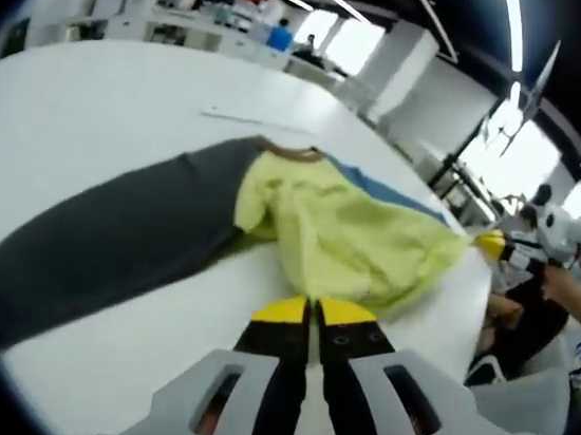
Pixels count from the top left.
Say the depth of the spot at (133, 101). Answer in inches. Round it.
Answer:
Around 11 inches.
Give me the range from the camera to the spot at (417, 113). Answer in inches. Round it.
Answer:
Around 147 inches.
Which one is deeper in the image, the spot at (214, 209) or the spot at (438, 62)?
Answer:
The spot at (438, 62).
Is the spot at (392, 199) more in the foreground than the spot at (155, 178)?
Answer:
No.
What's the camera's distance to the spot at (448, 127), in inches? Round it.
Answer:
Around 130 inches.
